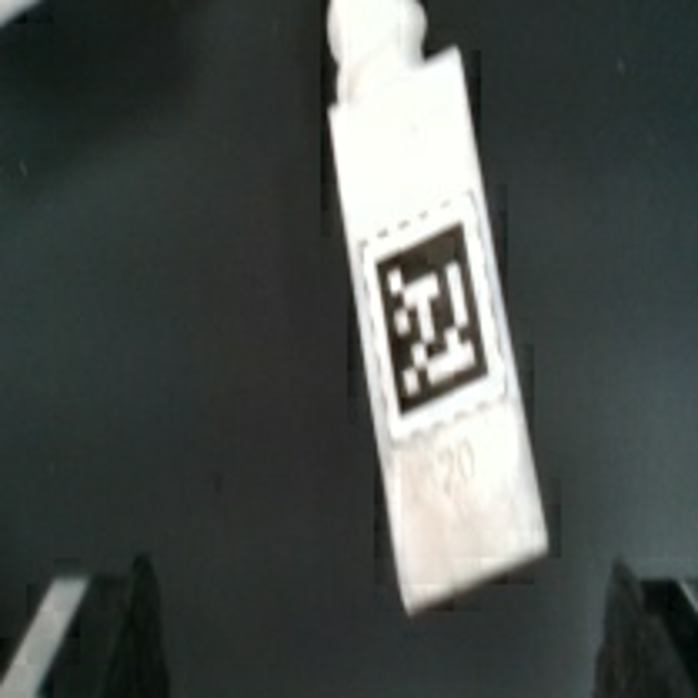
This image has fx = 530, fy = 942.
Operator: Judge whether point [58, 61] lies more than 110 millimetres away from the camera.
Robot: yes
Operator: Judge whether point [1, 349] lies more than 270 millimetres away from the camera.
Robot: no
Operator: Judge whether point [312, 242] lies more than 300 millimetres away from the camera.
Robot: no
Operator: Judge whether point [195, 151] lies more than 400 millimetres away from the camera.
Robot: no
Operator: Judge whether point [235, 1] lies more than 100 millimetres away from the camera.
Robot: yes
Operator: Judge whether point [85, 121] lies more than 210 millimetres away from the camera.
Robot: no
